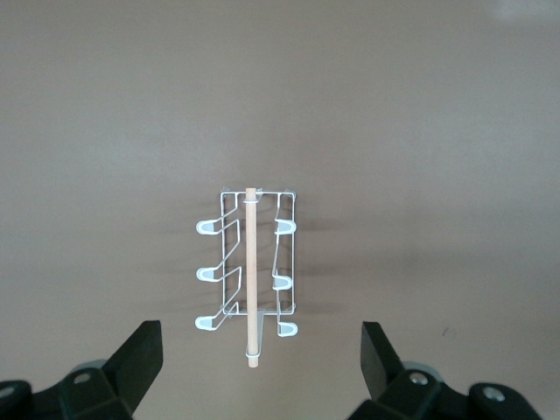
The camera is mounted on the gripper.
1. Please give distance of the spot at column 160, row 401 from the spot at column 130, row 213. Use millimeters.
roughly 374 millimeters
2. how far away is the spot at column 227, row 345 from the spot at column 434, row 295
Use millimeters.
roughly 408 millimeters
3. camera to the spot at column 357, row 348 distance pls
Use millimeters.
roughly 656 millimeters
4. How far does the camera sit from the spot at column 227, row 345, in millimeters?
roughly 653 millimeters
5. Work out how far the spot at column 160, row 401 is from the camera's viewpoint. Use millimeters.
roughly 664 millimeters
